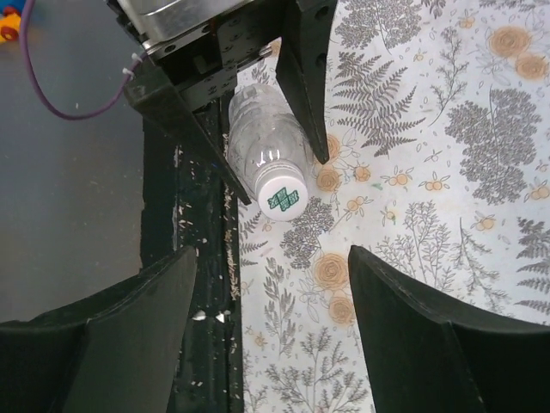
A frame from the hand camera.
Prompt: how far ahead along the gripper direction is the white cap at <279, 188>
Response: 0.048m

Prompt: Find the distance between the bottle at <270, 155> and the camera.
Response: 0.213m

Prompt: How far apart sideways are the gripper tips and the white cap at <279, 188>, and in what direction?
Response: 0.004m to the right

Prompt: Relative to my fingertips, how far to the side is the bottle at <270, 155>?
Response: 0.002m to the left

